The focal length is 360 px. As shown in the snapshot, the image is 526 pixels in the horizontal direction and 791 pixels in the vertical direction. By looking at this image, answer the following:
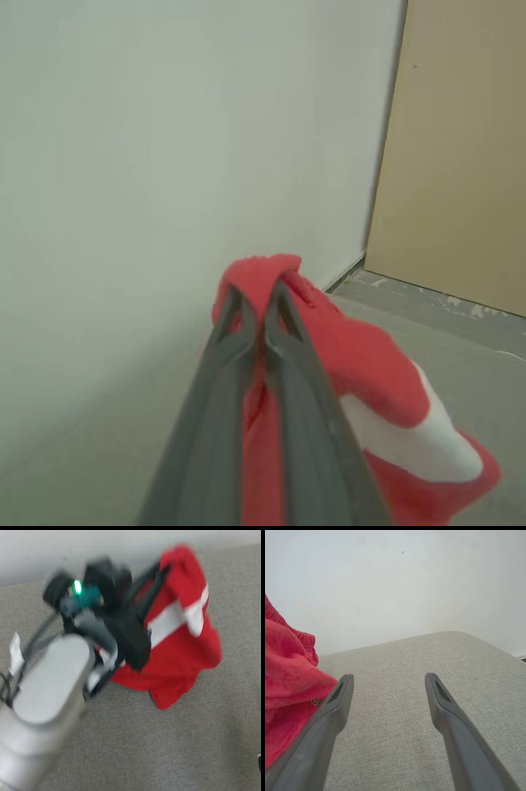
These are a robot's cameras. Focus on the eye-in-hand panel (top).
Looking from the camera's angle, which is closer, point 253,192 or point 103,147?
point 103,147

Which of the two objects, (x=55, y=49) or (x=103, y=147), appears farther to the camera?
(x=103, y=147)

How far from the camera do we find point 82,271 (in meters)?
0.47

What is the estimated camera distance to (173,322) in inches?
25.16

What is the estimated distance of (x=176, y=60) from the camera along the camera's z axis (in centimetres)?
53.3

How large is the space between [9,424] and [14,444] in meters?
0.03

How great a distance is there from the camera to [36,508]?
28.1 centimetres

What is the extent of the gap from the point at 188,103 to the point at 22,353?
1.434 feet

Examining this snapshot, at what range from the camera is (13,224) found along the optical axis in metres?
0.39

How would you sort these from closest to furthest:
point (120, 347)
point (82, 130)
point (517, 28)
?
point (82, 130) < point (120, 347) < point (517, 28)

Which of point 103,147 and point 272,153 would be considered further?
point 272,153

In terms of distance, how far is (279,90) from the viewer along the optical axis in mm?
766

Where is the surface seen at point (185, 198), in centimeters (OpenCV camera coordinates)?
(-13.1, -10.9, 60.8)

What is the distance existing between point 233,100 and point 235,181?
14.7 centimetres

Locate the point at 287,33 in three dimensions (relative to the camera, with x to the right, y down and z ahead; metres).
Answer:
(0.049, -0.467, 0.735)

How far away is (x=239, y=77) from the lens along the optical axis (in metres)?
0.66

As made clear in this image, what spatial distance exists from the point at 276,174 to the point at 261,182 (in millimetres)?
56

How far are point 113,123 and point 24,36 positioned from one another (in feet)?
0.43

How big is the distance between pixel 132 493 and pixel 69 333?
0.25m

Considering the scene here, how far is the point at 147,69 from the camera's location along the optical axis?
19.61 inches

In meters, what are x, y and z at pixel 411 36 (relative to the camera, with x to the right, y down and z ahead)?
(0.440, -0.671, 1.077)

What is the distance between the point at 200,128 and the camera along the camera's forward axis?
1.989 ft

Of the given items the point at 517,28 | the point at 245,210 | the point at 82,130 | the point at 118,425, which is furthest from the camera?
the point at 517,28
